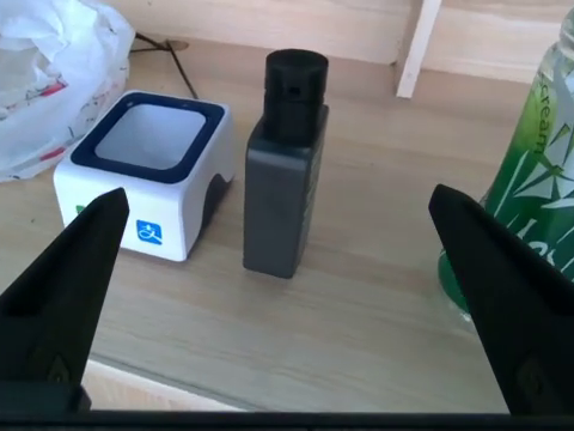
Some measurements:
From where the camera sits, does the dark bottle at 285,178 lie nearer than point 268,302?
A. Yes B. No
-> A.
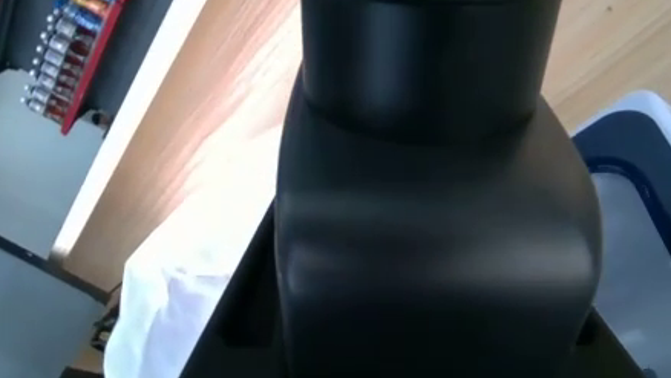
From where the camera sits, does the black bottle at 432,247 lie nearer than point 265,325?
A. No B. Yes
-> B.
